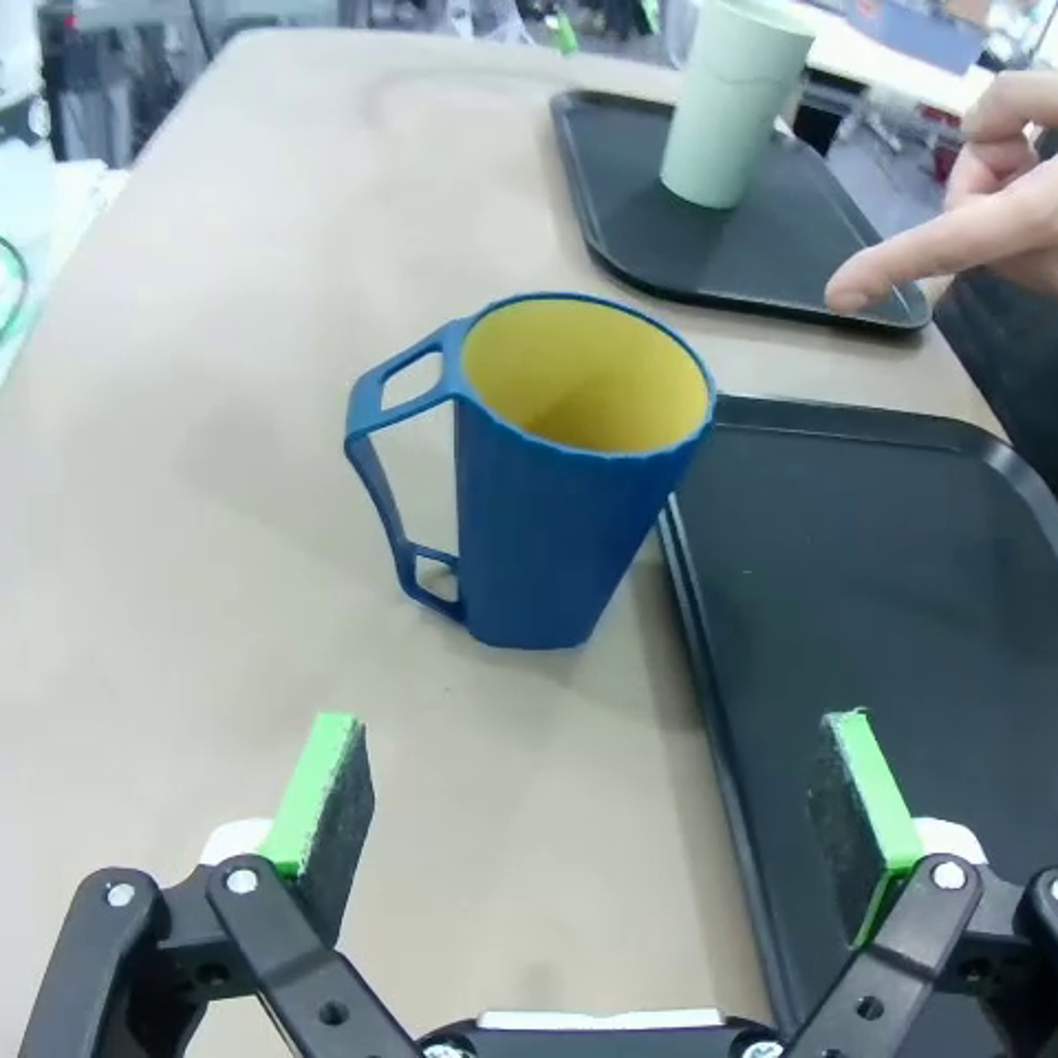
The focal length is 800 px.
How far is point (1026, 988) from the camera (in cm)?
8.0
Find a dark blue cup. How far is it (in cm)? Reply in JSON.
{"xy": [543, 468], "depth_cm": 21.6}
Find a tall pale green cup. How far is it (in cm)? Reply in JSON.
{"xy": [730, 100], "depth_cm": 50.7}
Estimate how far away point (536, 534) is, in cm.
24.2
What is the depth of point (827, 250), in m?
0.59
